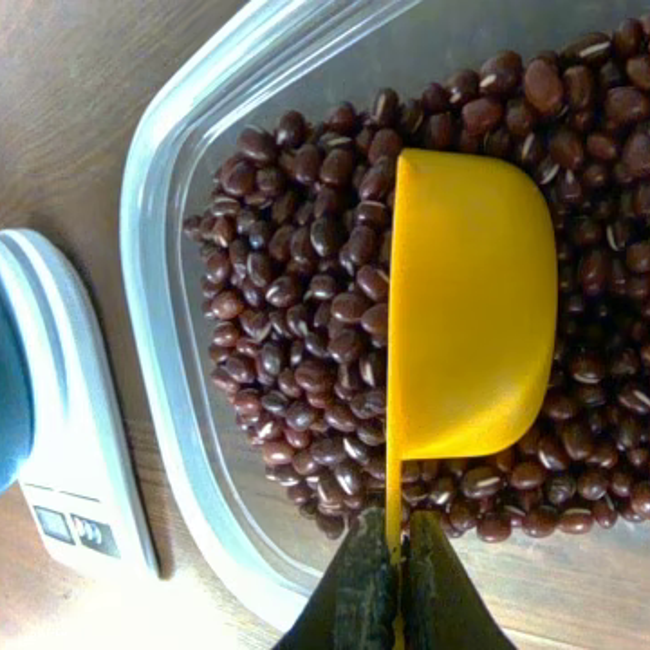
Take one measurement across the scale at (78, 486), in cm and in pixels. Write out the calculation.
Real size ≈ 21.4 cm
Edge pixels: (16, 229), (101, 575)
Apparent size = sqrt((101 - 16)^2 + (575 - 229)^2) = 356 px
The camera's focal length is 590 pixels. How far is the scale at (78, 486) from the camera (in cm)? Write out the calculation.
Depth = focal length * real size / apparent size = 590 * 21.4 / 356 = 35.5 cm
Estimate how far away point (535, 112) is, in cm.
10.3
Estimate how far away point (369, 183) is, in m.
0.115
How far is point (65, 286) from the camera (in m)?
0.318
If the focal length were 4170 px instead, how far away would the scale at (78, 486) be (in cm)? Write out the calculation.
Depth = focal length * real size / apparent size = 4170 * 21.4 / 356 = 250.7 cm
